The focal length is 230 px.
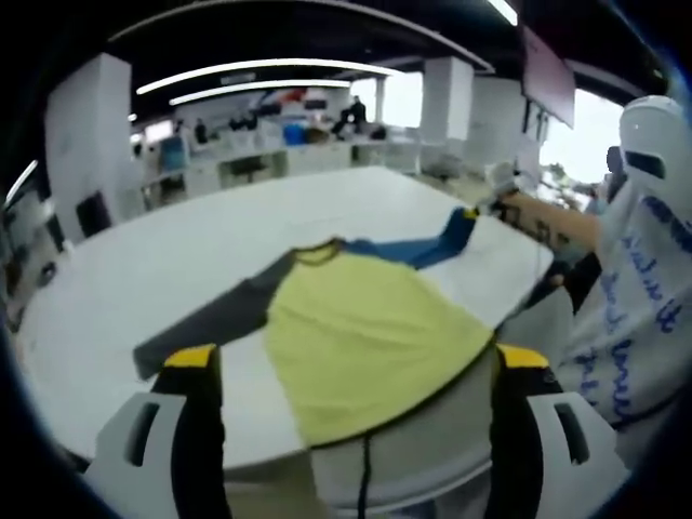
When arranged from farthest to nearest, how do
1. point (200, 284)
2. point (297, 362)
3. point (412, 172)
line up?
point (412, 172) > point (200, 284) > point (297, 362)

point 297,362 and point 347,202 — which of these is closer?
point 297,362

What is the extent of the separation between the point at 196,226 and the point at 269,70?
5.833 meters

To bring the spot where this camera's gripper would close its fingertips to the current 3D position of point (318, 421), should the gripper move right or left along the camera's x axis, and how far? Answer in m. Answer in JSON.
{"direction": "left", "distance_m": 0.046}

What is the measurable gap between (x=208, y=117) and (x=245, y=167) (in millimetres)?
3291

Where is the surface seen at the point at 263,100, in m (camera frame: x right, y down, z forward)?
(-2.236, -3.759, 4.433)

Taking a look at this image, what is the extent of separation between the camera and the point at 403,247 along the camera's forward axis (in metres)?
0.625

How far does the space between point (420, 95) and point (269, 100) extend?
3.557 meters

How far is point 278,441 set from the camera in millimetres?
218

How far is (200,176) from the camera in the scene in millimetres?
1910

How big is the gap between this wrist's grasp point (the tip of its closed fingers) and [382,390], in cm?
23.3

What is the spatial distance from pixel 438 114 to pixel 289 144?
10.067 feet

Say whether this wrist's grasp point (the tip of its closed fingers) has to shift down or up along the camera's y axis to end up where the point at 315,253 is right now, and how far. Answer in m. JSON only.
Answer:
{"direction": "up", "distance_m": 0.049}

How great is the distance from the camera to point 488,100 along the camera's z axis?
11.112 feet

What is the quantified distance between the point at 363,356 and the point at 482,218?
2.525 feet

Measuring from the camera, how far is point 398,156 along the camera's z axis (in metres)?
2.746

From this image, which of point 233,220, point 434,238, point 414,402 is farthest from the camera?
point 233,220

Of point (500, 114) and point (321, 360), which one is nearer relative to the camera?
point (321, 360)

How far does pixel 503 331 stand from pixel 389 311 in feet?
0.789

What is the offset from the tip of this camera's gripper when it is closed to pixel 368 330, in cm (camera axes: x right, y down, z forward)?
(2.7, 8.6, 26.6)

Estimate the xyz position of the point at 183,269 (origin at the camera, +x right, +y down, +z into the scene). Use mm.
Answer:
(-466, 46, 501)

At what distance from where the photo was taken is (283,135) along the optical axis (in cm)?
233.0

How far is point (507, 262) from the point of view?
579 millimetres

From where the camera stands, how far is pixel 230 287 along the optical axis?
0.467m

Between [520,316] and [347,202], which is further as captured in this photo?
[347,202]

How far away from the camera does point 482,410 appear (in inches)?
9.82

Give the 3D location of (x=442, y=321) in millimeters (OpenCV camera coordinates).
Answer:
(169, 131, 405)
